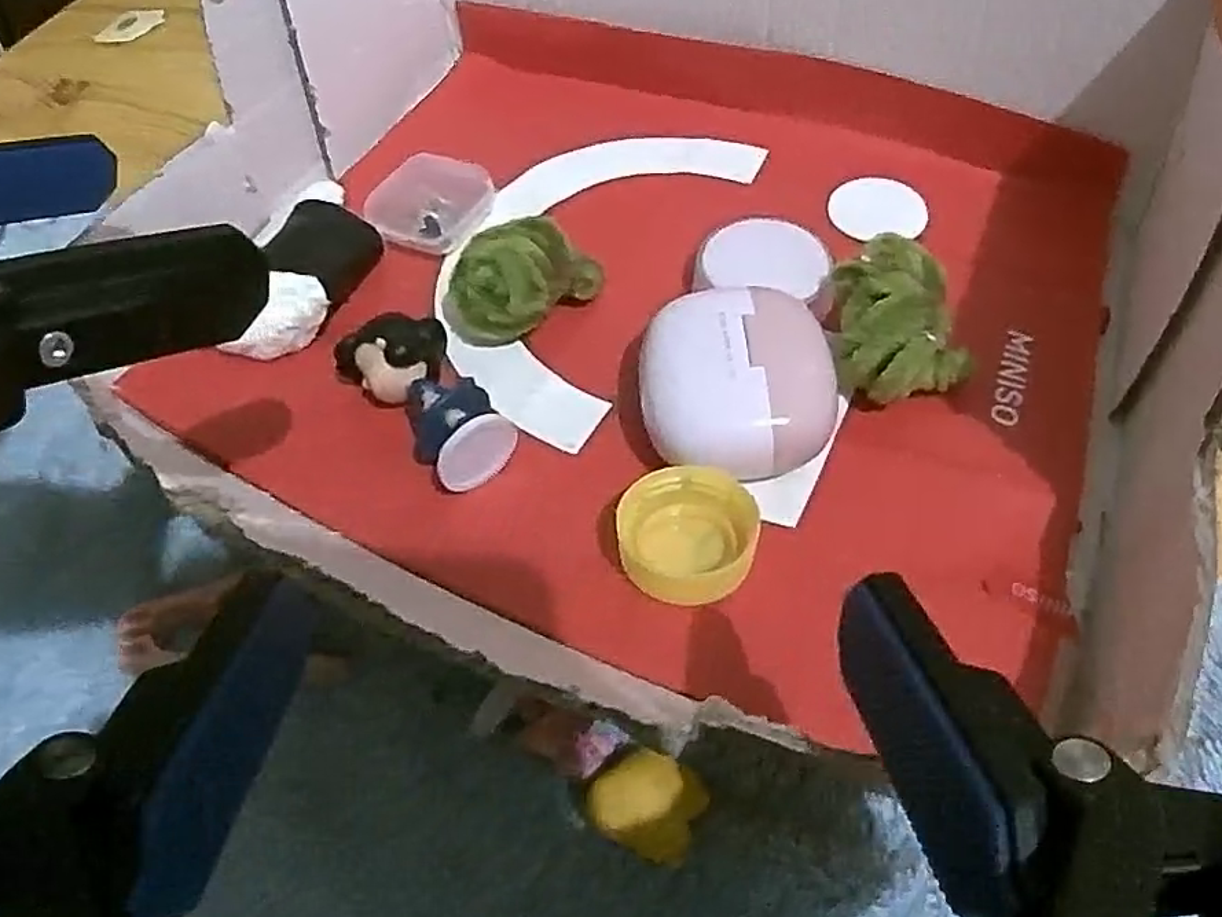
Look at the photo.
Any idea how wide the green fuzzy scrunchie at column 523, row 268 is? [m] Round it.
0.04 metres
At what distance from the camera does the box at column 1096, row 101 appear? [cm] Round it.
22 centimetres
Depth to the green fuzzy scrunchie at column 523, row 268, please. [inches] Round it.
8 inches
